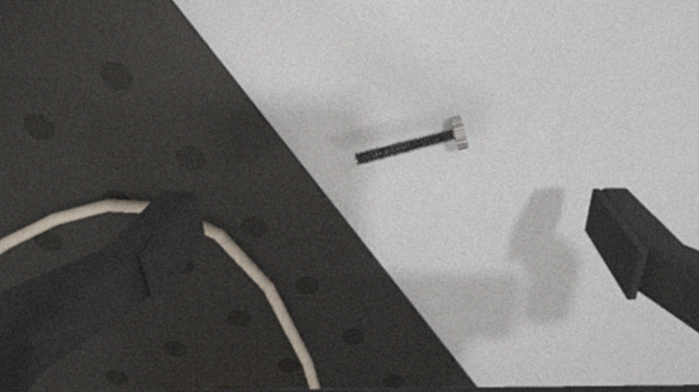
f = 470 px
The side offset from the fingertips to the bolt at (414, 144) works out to 0.005 metres right.
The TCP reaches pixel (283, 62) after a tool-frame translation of 0.030 metres left, 0.032 metres up and 0.023 metres forward.
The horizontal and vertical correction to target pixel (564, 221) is 0.055 metres right and 0.022 metres down.
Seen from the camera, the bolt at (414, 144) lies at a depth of 0.131 metres.
